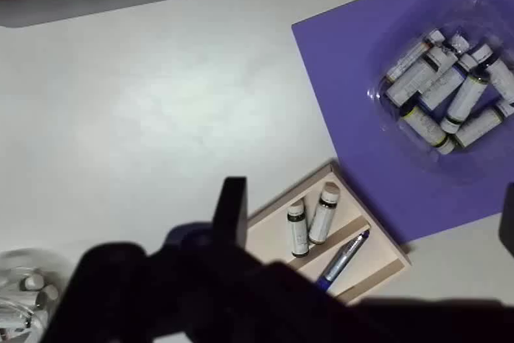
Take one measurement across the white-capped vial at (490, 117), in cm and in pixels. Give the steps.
True size: about 7.3 cm
Opposite edges: (456, 140), (509, 105)
Size in the image = sqrt((509 - 456)^2 + (140 - 105)^2) = 64 px
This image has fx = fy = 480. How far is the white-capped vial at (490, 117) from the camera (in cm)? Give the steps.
Distance = focal length * true size / size in the image = 480 * 7.3 / 64 = 54.8 cm
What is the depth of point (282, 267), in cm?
9.8
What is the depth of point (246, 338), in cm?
9.7
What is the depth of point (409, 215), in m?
0.639
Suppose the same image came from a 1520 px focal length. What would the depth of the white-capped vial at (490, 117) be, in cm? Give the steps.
Distance = focal length * true size / size in the image = 1520 * 7.3 / 64 = 173.4 cm
